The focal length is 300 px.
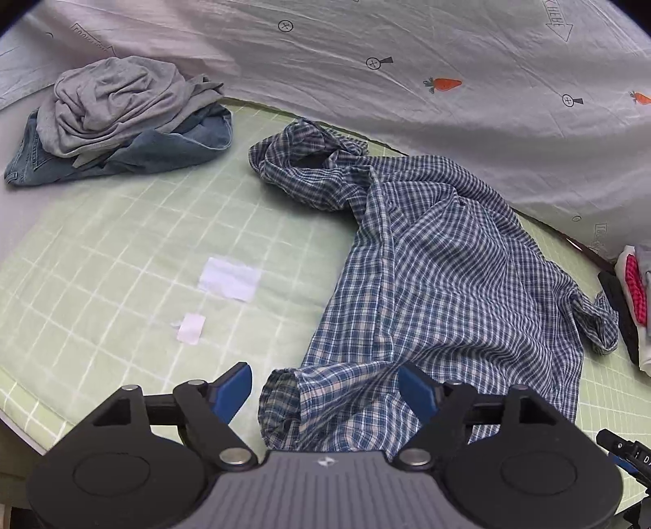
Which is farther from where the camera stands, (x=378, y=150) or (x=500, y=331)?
(x=378, y=150)

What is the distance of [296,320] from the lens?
285 millimetres

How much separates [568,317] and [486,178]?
1.174 ft

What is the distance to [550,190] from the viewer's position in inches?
20.46

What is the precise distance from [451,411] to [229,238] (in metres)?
0.297

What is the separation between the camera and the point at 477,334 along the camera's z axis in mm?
266

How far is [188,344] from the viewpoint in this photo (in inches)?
9.60

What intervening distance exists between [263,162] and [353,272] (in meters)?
0.221

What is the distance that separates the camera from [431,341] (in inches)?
9.85

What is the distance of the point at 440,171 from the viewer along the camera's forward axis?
0.437 meters

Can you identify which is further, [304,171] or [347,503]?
[304,171]

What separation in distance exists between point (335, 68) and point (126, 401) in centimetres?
62.6

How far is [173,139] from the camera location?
323 mm

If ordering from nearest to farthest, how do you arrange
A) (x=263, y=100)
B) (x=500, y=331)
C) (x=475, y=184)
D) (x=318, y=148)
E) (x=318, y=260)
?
(x=500, y=331) → (x=318, y=260) → (x=318, y=148) → (x=475, y=184) → (x=263, y=100)

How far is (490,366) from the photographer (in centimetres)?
27.1

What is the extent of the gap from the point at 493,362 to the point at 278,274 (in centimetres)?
24.6

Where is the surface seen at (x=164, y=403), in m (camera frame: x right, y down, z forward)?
(-0.052, 0.035, 0.084)

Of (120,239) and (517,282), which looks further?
(517,282)

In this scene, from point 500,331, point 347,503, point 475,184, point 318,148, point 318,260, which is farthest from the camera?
point 475,184

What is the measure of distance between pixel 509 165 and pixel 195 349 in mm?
667

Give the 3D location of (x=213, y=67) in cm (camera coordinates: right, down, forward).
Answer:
(-22.9, -46.7, 46.5)

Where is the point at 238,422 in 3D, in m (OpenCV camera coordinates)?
(-0.068, 0.100, 0.219)

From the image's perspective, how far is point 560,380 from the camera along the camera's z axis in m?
0.300
